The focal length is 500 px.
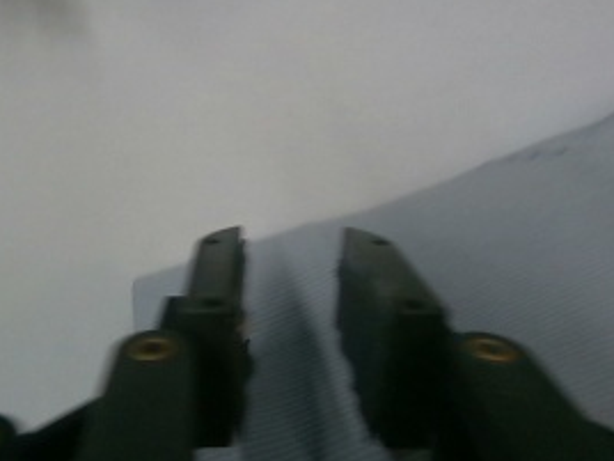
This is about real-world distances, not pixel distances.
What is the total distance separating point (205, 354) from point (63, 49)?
19.1 centimetres

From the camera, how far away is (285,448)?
0.100m

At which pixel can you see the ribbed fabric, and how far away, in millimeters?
(562, 271), 134 millimeters

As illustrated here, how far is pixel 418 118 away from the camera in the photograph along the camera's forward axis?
0.622 ft

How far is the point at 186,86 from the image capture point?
0.199 m

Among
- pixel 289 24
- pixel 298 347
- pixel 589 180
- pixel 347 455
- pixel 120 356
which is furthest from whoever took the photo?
pixel 289 24

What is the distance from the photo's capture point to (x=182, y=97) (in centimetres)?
19.5

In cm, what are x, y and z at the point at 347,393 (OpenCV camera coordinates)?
(0.8, 3.4, 10.6)

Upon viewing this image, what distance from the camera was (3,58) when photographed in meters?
0.207

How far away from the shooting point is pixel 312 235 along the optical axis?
161 millimetres

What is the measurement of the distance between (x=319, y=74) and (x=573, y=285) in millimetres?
120

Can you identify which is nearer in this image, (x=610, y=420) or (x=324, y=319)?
(x=610, y=420)

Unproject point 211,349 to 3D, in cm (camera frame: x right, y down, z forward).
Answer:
(-1.5, 1.9, 7.6)

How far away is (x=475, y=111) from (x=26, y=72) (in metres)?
0.184

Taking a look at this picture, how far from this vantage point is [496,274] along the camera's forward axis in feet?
0.456

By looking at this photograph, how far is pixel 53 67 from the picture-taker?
0.204 metres

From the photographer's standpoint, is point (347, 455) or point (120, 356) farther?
point (347, 455)
